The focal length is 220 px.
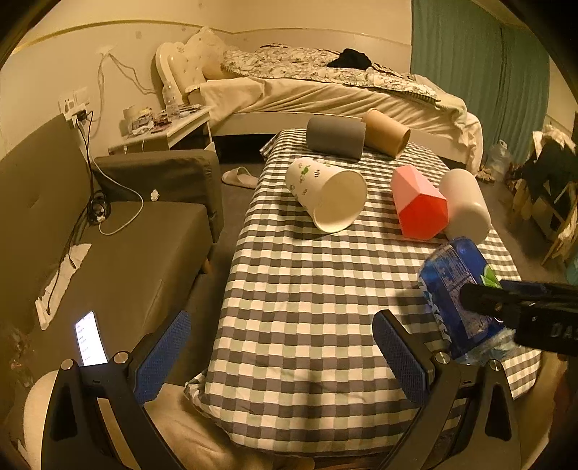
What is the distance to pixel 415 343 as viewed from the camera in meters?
0.072

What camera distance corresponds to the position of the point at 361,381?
135 mm

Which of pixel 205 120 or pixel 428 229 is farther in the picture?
pixel 205 120

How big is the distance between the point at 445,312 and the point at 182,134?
1077 millimetres

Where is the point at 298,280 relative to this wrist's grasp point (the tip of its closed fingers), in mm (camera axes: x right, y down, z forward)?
(16, -5, 69)

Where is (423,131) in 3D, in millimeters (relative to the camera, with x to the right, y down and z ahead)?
(850, -691, 994)

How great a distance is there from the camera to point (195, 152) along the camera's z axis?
0.598 m

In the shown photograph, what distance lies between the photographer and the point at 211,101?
1073mm

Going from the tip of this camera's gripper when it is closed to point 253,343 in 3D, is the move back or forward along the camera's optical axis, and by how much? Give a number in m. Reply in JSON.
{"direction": "forward", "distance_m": 0.029}

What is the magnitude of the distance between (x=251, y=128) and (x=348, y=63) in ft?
3.300

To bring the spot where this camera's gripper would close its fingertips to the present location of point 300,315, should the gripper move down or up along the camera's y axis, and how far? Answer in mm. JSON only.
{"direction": "down", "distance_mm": 20}

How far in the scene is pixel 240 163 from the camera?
1.424 m

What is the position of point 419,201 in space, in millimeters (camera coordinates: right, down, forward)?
(147, -48, 200)

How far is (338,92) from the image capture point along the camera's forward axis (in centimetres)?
97.5

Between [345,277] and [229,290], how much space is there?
4.19 inches

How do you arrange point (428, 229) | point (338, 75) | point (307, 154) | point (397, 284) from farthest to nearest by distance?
point (338, 75) > point (307, 154) > point (428, 229) > point (397, 284)

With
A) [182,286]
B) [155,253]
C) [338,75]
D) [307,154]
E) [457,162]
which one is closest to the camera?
[307,154]

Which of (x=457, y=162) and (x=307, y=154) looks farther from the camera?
(x=457, y=162)

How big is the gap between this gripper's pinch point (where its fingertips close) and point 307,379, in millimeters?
64

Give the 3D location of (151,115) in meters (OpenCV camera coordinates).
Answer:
(-0.607, -0.620, 0.782)

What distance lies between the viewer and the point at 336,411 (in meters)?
0.121

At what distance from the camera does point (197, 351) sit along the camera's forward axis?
0.600 meters

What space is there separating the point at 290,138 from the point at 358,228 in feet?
0.932

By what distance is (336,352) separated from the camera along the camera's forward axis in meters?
0.153

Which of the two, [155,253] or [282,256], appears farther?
[155,253]

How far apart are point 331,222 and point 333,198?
29 mm

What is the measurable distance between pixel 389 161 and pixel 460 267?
31.0cm
